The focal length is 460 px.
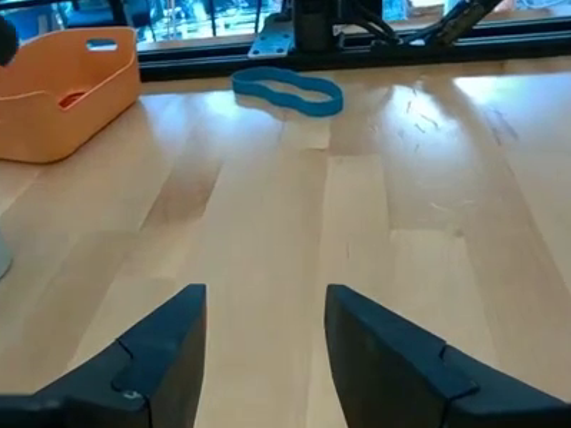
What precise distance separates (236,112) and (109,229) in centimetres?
20.8

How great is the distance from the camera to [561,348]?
0.818 ft

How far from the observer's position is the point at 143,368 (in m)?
0.063

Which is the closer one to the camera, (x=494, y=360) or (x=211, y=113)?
(x=494, y=360)

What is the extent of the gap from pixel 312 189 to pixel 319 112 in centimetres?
13.0

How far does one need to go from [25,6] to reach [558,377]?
203.4 cm

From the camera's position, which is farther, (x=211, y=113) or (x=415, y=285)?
(x=211, y=113)

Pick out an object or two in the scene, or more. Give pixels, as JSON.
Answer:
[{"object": "orange basket", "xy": [50, 92]}]

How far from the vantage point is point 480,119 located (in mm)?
445

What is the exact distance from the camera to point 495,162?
38.8 cm

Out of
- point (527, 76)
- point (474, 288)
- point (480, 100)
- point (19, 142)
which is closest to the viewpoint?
point (474, 288)

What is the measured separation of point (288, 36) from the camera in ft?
2.003

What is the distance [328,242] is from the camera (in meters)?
0.324

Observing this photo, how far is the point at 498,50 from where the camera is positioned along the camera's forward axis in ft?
1.787

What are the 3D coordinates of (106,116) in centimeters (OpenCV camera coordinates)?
(-19.8, -10.8, 49.3)

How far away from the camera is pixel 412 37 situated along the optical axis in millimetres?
558

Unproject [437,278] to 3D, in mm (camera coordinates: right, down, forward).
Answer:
(90, 39, 293)

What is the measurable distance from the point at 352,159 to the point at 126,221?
0.643 ft
